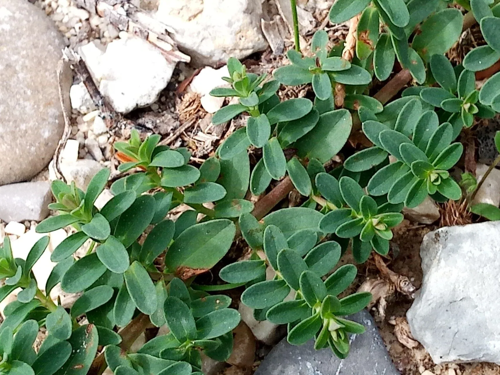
the fleshy green leaf near [201, 245] span across (cm) ... 1.1
the dry wood fragment near [66, 124] length estimate (cm) ... 3.5
estimated 3D distance, the reddish plant stem near [272, 198] to the fleshy green leaf near [201, 245] (cm) ... 2.5
the reddish plant stem near [272, 198] distance from lens (cm) ... 20.7
the young leaf cluster near [297, 279] measured width (cm) ... 2.4
width across the white limestone rock near [128, 72] (cm) ... 2.2
camera-to-dry wood fragment near [66, 124] distance (cm) ... 22.9
the reddish plant stem near [272, 198] width, estimated (cm) ... 0.4
